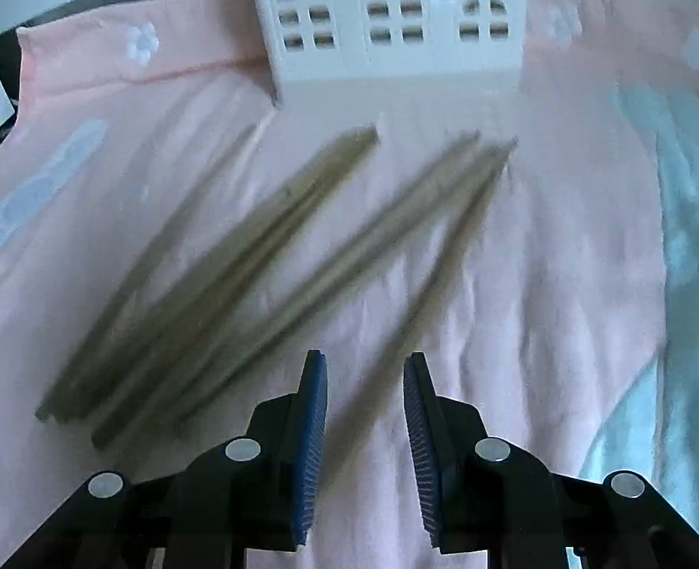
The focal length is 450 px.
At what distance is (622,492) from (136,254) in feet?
0.82

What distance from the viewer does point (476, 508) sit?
2.73 inches

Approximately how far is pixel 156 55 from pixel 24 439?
39.5 cm

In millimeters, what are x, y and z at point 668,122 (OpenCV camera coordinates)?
(247, -121, 268)

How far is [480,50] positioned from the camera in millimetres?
277

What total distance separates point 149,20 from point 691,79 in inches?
21.55

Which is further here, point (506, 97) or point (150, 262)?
point (506, 97)

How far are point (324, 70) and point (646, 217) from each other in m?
0.23

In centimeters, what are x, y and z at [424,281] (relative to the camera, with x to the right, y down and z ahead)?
(3.3, -0.1, 20.2)

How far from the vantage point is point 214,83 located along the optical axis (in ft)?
1.24

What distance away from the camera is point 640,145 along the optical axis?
251 millimetres

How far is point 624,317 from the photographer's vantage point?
0.17m

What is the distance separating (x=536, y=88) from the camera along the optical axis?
30.9cm

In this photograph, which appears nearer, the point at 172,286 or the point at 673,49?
the point at 172,286

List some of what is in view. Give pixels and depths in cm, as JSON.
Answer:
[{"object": "pink towel", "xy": [545, 267], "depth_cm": 19.6}, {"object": "white holder", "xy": [391, 10], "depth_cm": 25.8}, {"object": "chopsticks", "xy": [324, 281], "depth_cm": 20.8}]

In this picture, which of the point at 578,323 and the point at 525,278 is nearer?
the point at 578,323

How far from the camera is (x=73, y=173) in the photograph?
1.041ft

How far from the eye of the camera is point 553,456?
0.14 meters
